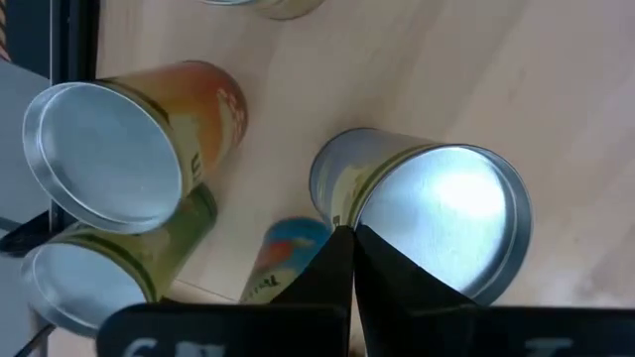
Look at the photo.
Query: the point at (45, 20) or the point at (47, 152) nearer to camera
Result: The closer one is the point at (47, 152).
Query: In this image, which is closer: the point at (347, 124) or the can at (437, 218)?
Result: That would be the can at (437, 218).
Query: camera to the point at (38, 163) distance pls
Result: Maybe 14.0 cm.
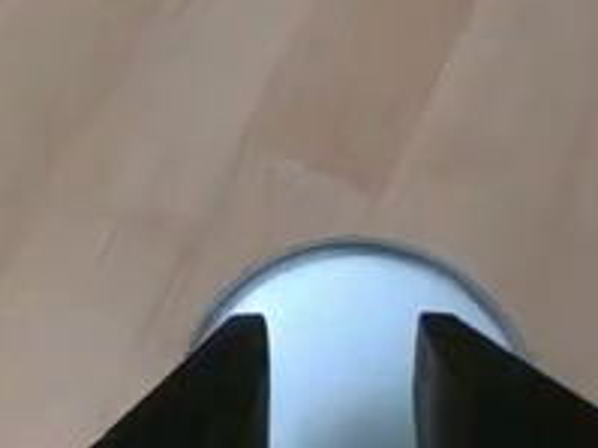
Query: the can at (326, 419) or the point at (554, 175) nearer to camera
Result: The closer one is the can at (326, 419).
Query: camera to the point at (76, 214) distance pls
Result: Maybe 29.2 cm.
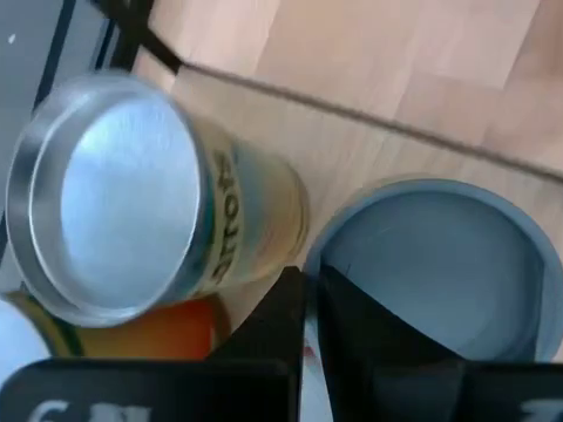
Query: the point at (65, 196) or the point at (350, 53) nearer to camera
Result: The closer one is the point at (65, 196).
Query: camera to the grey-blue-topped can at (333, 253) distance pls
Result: Maybe 12.1 cm.
